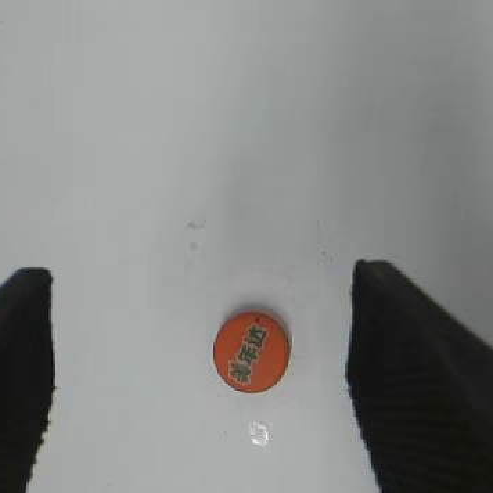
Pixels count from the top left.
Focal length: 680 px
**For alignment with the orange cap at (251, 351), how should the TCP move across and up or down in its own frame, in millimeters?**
Right 21 millimeters, then down 100 millimeters

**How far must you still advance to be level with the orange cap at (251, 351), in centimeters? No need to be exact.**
11 centimeters

